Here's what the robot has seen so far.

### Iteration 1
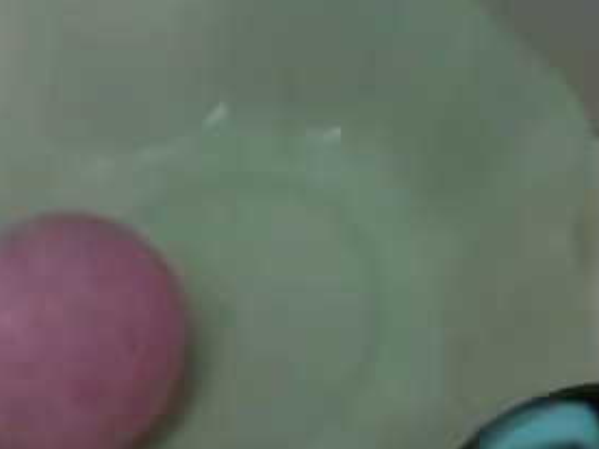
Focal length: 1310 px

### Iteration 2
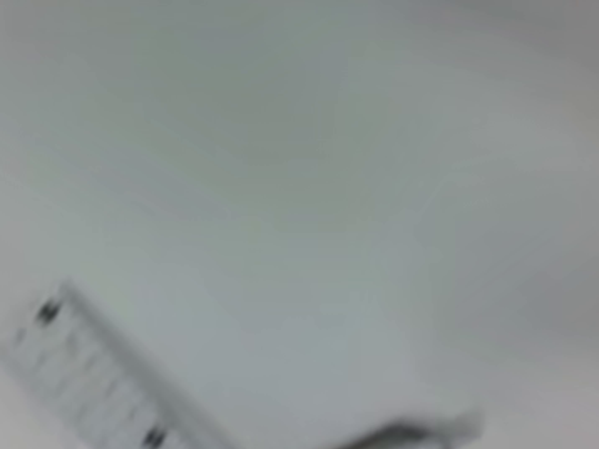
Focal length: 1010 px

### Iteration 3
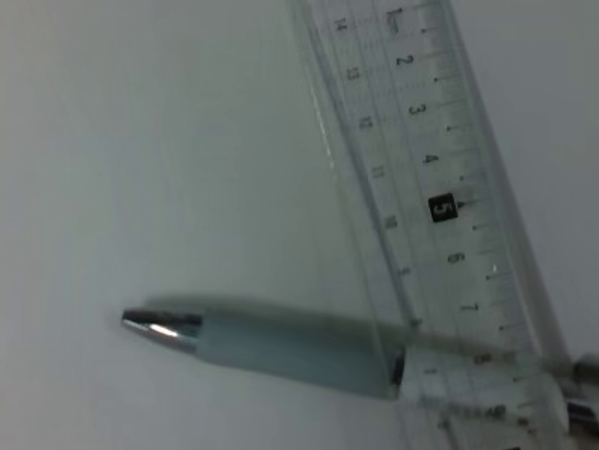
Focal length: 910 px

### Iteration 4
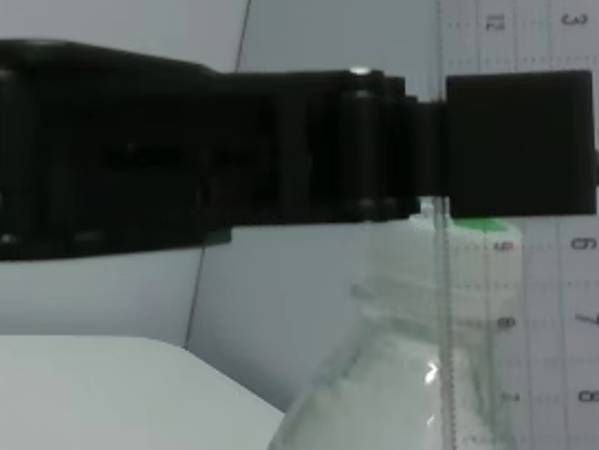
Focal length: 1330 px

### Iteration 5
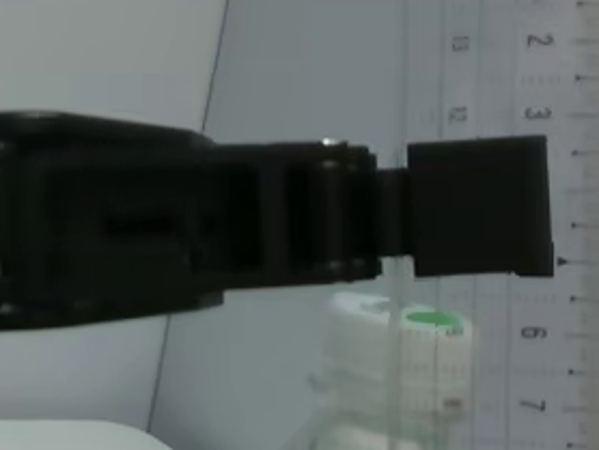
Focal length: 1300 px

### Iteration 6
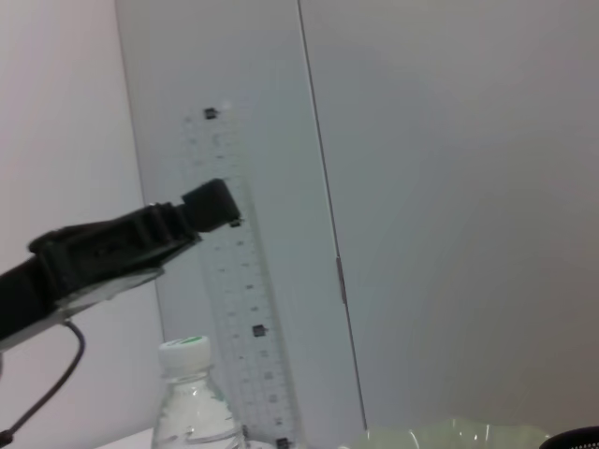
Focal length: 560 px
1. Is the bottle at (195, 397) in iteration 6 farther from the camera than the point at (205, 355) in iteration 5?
No.
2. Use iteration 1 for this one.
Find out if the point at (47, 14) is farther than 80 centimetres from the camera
No.
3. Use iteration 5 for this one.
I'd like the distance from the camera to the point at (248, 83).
~76.4 centimetres.
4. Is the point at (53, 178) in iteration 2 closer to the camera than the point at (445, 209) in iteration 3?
No.
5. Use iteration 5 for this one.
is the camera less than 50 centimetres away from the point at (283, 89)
No.
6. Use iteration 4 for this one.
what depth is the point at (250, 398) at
~72.0 centimetres.
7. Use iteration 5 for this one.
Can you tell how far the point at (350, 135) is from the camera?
~68.4 centimetres.
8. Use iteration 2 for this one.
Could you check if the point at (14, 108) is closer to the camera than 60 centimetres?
Yes.
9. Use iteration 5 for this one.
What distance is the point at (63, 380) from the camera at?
~78.8 centimetres.
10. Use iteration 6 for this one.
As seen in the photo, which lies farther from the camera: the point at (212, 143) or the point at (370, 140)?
The point at (212, 143).
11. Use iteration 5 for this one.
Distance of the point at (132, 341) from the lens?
~80.9 centimetres.
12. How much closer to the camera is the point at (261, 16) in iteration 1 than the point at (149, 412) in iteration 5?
42.3 centimetres.
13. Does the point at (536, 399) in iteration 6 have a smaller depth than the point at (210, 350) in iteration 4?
Yes.
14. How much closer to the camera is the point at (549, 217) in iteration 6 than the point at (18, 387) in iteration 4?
23.2 centimetres.
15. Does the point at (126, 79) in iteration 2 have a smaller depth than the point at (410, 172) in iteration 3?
No.
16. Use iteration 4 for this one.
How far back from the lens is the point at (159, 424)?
~65.0 centimetres.
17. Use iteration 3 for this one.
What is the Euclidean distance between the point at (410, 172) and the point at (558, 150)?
~3.0 centimetres.
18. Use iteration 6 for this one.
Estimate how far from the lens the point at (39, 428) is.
~74.5 centimetres.
